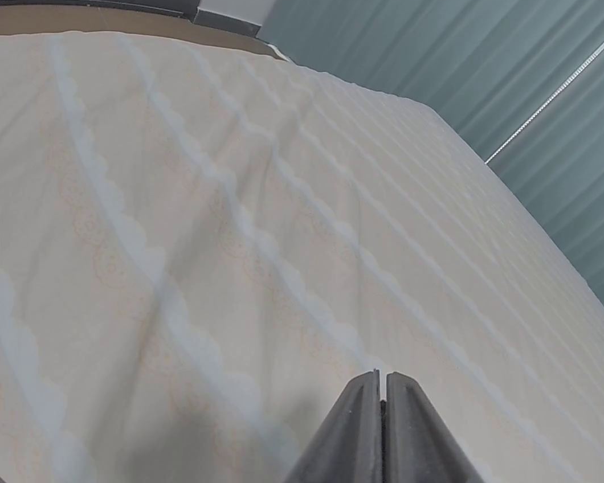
Guess how far the spot at pixel (413, 150) is from the lens. Measure in centimeters.
Roughly 50.6 centimetres

Work out how far the spot at pixel (184, 328) is from the camera's viewpoint. Measure in centimeters.
Roughly 14.7 centimetres

Nearer to camera: the spot at pixel (144, 396), or the spot at pixel (495, 98)?
The spot at pixel (144, 396)

What's the as-the-crow-flies distance from the spot at pixel (560, 42) to the spot at pixel (144, 396), in centimeters?
Roughly 156.5 centimetres

Which of the two, the spot at pixel (560, 42) or the spot at pixel (323, 232), is further from the camera?
The spot at pixel (560, 42)

